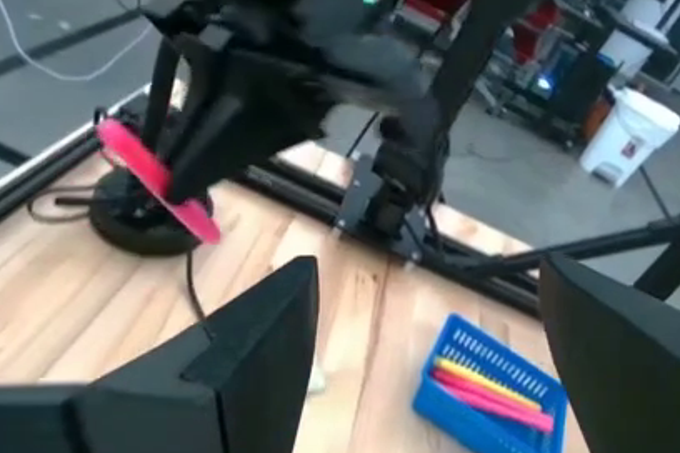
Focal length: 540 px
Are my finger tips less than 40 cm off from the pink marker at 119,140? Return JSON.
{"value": true}
